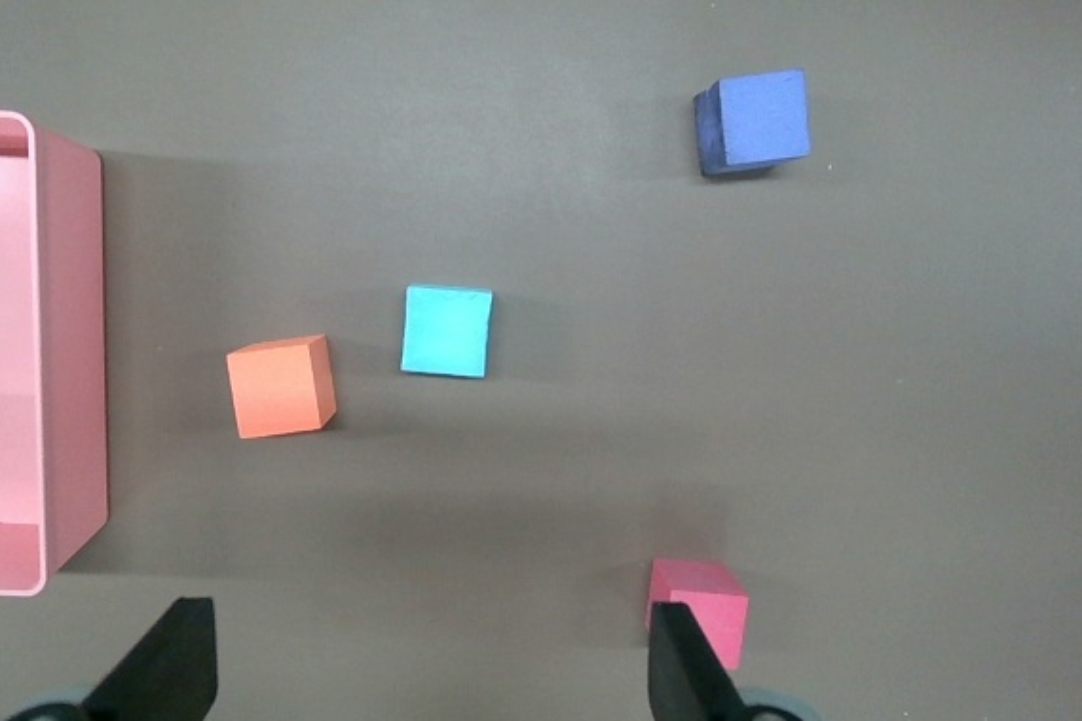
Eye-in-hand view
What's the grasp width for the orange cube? roughly 7.3 cm
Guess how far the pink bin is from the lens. Around 52.6 cm.
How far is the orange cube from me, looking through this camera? Close to 51.8 cm.
